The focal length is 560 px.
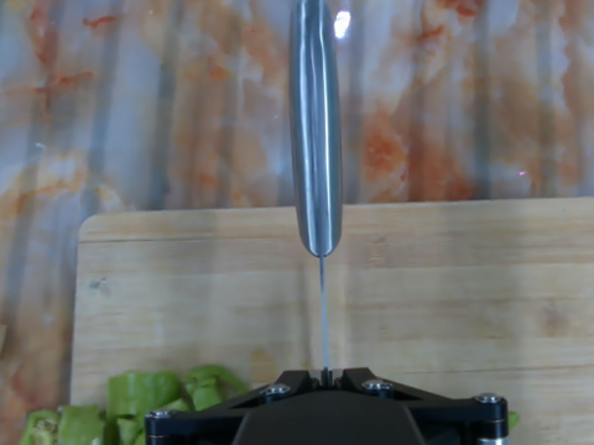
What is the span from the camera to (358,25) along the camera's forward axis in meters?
0.369

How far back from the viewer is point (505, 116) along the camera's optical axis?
0.348m

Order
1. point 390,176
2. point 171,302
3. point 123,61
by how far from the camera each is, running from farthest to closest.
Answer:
point 123,61
point 390,176
point 171,302

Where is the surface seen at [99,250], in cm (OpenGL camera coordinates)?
(-11.4, -1.6, -33.1)

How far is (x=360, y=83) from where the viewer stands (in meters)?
0.360

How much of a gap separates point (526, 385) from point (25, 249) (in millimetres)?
304

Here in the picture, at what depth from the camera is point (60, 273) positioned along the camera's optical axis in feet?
1.143

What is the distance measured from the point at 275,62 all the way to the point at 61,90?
0.139m

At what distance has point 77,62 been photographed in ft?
1.239

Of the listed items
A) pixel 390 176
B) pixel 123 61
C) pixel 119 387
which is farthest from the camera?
pixel 123 61

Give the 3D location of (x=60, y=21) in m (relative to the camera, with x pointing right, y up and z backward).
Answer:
(-0.157, 0.133, -0.385)

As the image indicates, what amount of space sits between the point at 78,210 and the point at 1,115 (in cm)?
8.4

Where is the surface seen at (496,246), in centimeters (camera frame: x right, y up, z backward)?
(11.5, -1.4, -31.5)

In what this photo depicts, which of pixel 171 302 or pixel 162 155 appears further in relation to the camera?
pixel 162 155

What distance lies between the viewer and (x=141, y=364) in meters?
0.316

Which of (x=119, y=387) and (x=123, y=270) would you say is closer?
(x=119, y=387)

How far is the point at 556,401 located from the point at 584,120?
6.81 inches

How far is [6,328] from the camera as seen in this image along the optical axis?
13.54 inches

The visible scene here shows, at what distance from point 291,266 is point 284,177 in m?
0.061

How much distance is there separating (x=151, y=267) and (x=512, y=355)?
0.687 ft

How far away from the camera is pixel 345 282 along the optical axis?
0.317m

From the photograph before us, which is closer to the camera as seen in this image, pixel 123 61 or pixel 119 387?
pixel 119 387

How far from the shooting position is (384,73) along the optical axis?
0.360m
